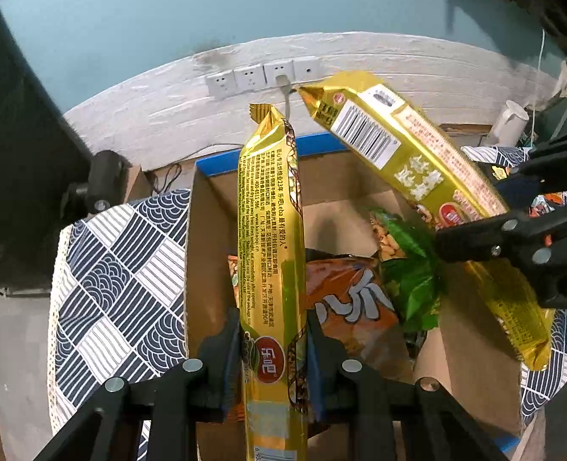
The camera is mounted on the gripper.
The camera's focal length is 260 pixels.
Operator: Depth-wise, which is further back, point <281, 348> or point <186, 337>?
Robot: point <186, 337>
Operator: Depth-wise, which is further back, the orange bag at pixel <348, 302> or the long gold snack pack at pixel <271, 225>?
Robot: orange bag
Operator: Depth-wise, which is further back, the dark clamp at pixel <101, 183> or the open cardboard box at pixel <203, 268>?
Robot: dark clamp
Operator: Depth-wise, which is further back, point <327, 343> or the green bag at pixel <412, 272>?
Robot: green bag at pixel <412, 272>
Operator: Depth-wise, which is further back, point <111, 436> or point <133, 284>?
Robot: point <133, 284>
